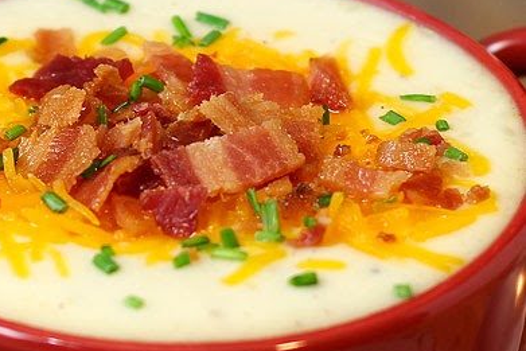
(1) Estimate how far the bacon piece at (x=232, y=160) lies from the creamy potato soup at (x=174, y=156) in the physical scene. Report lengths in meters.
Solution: I'd say 0.009 meters.
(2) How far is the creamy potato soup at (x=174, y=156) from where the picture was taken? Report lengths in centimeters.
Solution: I'd estimate 36.5 centimeters.
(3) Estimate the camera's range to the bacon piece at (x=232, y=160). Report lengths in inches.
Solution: Estimated at 14.4 inches.
